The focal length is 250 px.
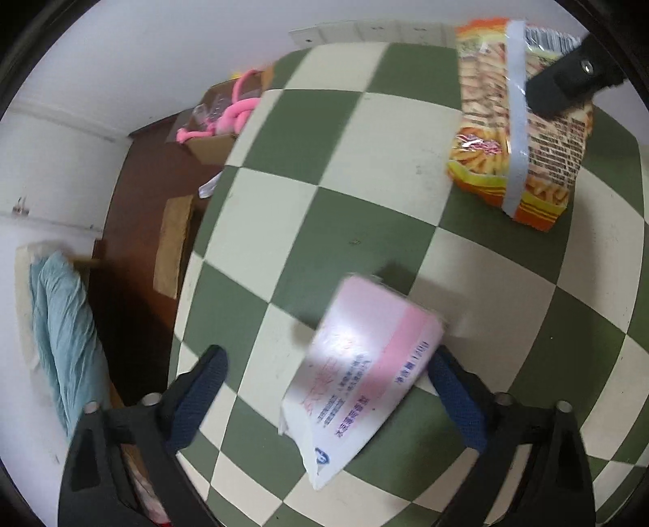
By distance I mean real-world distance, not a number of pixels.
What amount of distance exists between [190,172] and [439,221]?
1.144 m

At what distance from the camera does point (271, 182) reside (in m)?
0.155

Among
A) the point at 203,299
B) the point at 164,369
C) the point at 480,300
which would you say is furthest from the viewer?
the point at 164,369

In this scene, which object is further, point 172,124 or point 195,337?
point 172,124

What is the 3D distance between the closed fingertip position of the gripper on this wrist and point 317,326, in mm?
9

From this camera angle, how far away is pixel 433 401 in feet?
0.346

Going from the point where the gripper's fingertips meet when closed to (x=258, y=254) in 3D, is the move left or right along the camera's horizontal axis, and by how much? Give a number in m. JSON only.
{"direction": "left", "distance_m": 0.044}

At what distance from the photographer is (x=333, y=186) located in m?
0.136

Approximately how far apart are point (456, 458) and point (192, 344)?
0.205m

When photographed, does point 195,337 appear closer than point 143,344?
Yes

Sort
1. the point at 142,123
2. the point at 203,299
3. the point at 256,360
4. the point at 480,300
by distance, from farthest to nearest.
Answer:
1. the point at 142,123
2. the point at 203,299
3. the point at 256,360
4. the point at 480,300

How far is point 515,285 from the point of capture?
93 mm

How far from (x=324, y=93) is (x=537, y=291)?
0.181 metres

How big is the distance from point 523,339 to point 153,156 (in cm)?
180.8

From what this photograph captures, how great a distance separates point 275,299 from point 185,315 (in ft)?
0.328

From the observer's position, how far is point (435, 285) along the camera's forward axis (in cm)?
11.0

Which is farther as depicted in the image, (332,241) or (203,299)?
(203,299)

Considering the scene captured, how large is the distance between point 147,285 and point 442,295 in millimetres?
1302

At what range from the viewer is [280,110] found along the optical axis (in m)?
0.159

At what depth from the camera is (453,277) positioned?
10.7 centimetres

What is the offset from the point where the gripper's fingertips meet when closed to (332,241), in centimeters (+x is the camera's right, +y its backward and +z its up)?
(0.3, -0.3, 5.3)

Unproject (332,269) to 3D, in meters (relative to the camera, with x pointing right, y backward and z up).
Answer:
(0.003, -0.132, 0.003)

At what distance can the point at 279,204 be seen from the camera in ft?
0.493

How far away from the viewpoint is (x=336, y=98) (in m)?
0.140

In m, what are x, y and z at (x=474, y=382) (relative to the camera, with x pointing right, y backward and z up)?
(0.048, -0.066, -0.035)

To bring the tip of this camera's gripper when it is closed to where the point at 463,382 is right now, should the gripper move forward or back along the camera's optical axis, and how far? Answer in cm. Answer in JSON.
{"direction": "back", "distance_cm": 6.3}

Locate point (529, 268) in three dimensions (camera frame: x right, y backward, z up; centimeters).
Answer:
(9.6, -8.9, 0.4)
